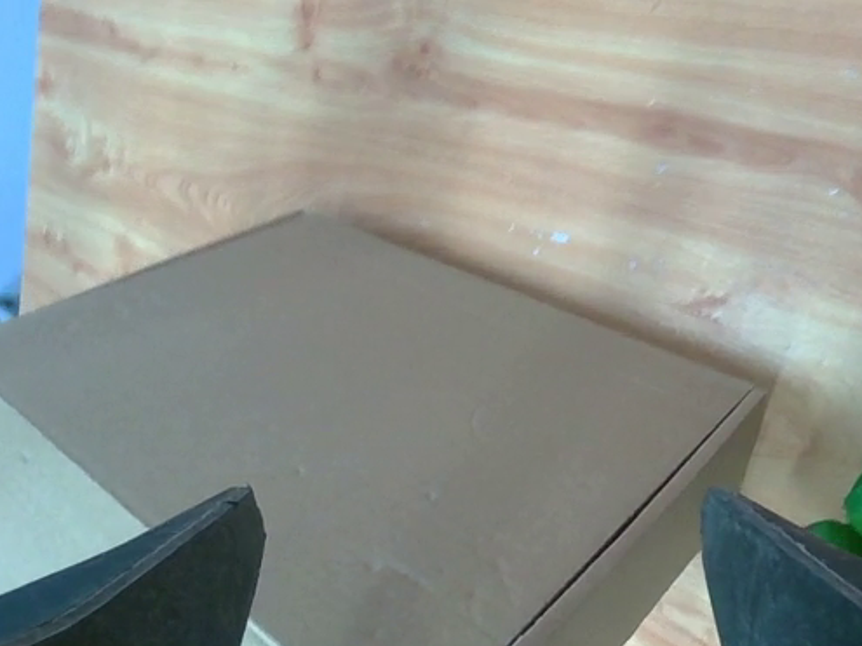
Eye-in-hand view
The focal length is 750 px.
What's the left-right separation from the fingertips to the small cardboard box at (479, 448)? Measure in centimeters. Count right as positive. 0.6
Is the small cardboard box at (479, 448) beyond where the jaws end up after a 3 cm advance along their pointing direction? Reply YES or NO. YES
